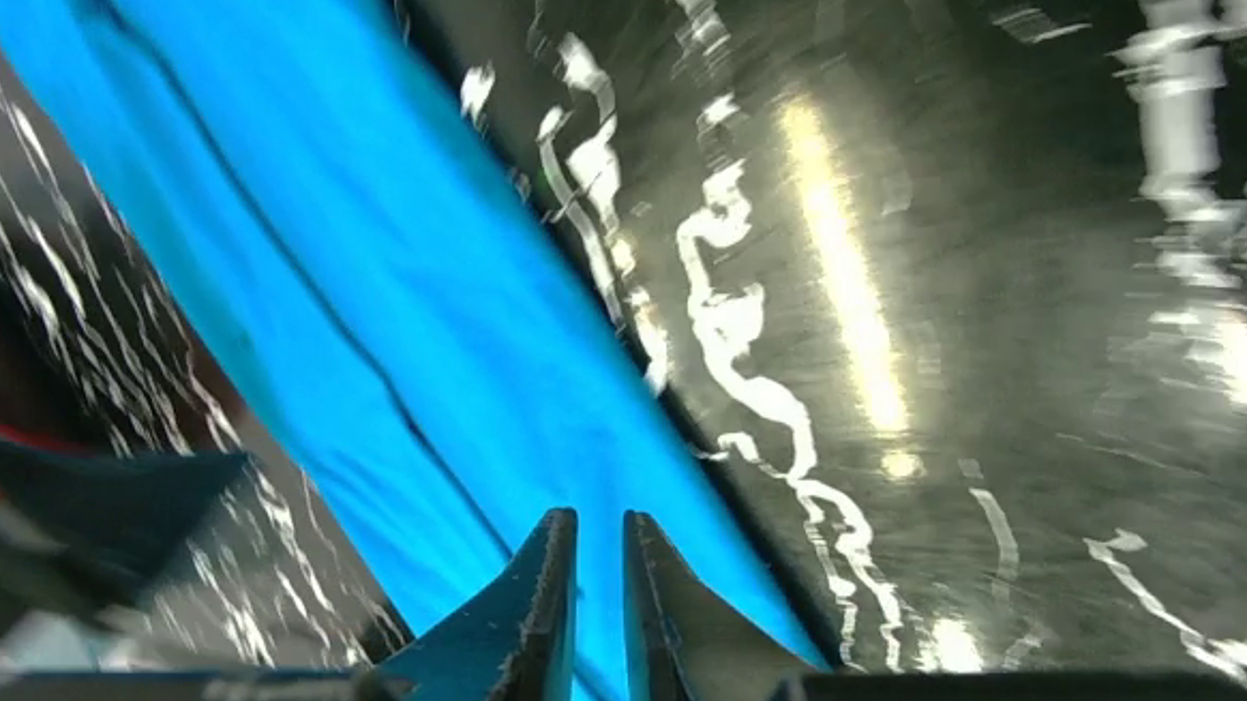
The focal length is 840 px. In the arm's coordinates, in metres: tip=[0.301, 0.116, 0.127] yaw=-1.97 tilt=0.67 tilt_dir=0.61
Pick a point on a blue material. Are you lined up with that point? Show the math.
Blue material: at (208, 48)
Spot straight below the gripper: (831, 306)
Error right in the image ≈ -0.227 m
Error up in the image ≈ 0.056 m
Image right, in the arm's axes = (cos(yaw), sin(yaw)) = (cos(-1.97), sin(-1.97)) = (-0.389, -0.921)
Image up, in the arm's axes = (-sin(yaw), cos(yaw)) = (0.921, -0.389)
Move = error right * image right + error up * image up = -0.227 * (-0.389, -0.921) + 0.056 * (0.921, -0.389) = (0.140, 0.187) m
Target = tip + move = (0.301, 0.116) + (0.140, 0.187) = (0.441, 0.303) m
Distance to move = sqrt(0.140^2 + 0.187^2) = 0.234 m
Lined up (within 0.02 m)? 0.234 >= 0.02, so no
